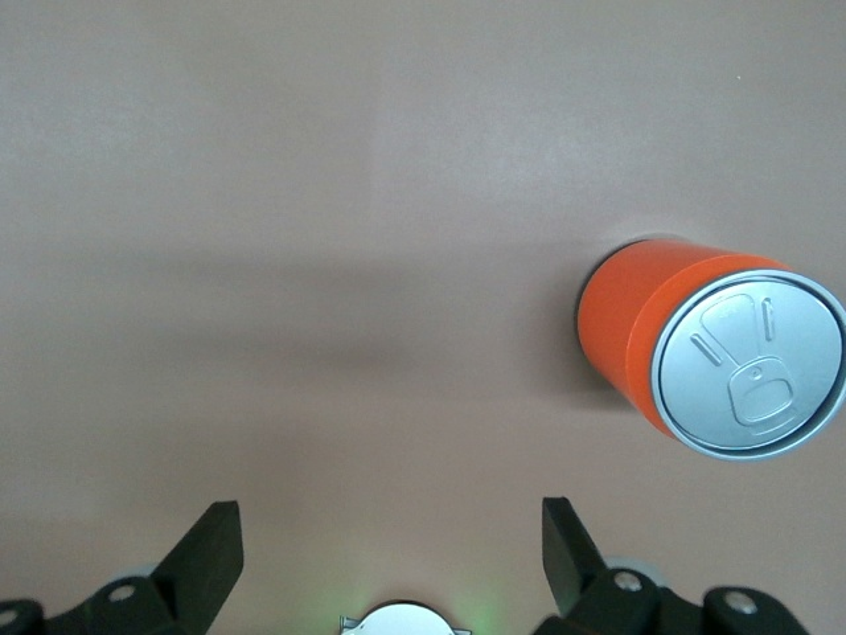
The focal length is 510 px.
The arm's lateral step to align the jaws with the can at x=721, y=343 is 25.2cm right.
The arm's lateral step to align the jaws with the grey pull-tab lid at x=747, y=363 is 27.6cm right.
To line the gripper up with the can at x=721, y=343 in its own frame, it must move 1.2cm up.
